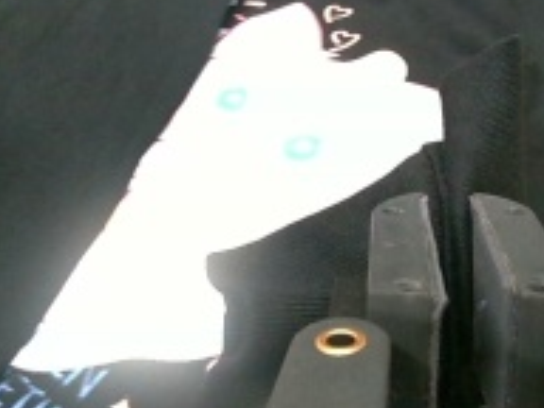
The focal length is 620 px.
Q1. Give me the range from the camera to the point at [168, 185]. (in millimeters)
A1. Estimated at 243 millimeters.

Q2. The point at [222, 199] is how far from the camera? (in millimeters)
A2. Its depth is about 232 millimeters.

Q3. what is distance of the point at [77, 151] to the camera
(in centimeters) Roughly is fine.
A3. The point at [77, 151] sits about 27 centimeters away.

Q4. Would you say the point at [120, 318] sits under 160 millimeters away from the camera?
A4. No.

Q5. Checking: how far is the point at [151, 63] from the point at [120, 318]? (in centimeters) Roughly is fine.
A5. About 13 centimeters, straight-line.

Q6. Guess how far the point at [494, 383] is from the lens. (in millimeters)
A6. Its depth is about 81 millimeters.

